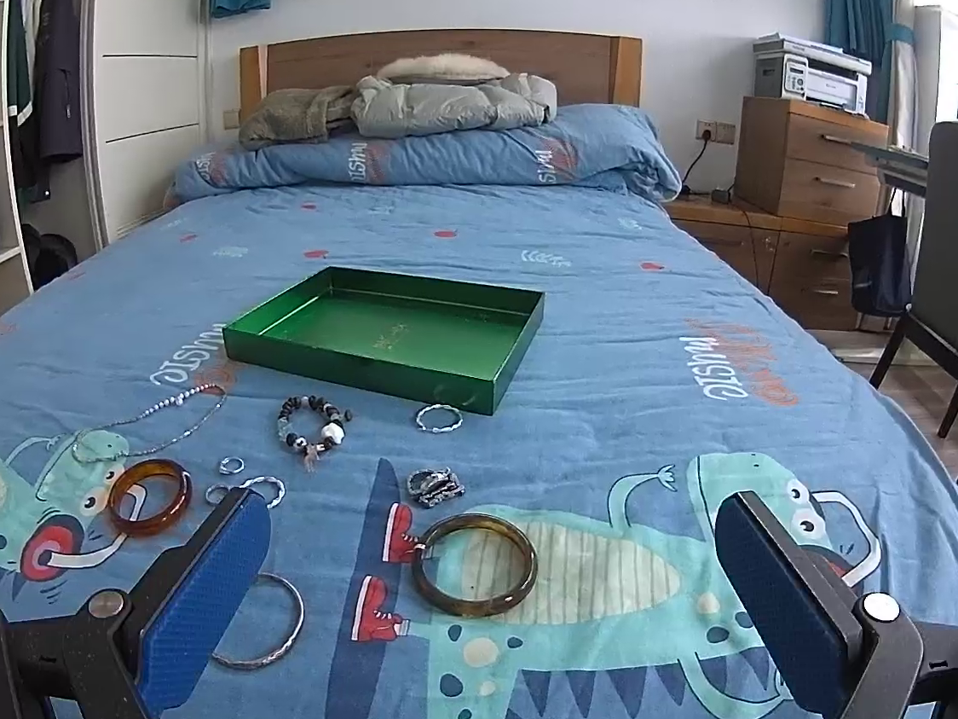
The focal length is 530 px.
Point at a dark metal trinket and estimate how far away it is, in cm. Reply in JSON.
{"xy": [435, 486], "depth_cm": 35.8}
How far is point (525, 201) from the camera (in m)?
1.30
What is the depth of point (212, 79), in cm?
182.2
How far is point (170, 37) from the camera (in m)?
1.51
